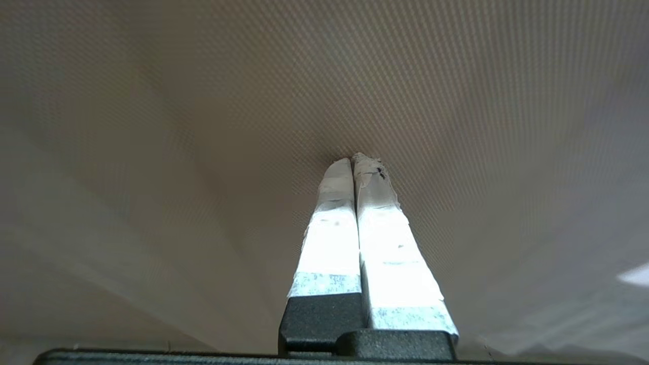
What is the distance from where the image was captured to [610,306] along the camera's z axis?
1.359 feet

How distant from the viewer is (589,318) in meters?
0.451

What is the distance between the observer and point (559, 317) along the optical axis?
0.444 meters

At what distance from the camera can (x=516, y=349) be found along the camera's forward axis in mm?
601
